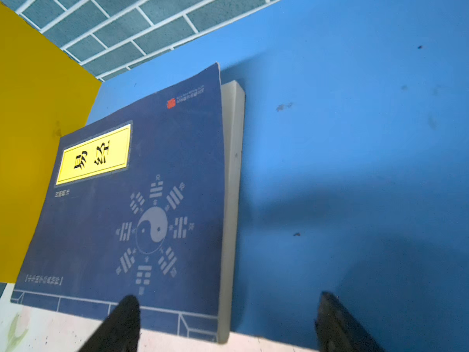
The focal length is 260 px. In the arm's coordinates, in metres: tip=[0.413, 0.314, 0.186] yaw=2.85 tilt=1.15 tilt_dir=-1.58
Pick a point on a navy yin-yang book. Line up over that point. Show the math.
Navy yin-yang book: at (129, 229)
Going straight down, the gripper lands at: (254, 315)
Gap right in the picture ≈ -0.073 m
Gap up in the picture ≈ 0.045 m
Picture right, in the arm's axes = (cos(yaw), sin(yaw)) = (cos(2.85), sin(2.85)) = (-0.958, 0.287)
Picture up, in the arm's axes = (-sin(yaw), cos(yaw)) = (-0.287, -0.958)
Move = gap right * picture right + gap up * picture up = -0.073 * (-0.958, 0.287) + 0.045 * (-0.287, -0.958) = (0.057, -0.064) m
Goal = tip + move = (0.413, 0.314) + (0.057, -0.064) = (0.470, 0.250) m
Distance to move = sqrt(0.057^2 + (-0.064)^2) = 0.086 m
Lined up before moving (within 0.02 m)? 0.086 >= 0.02, so no
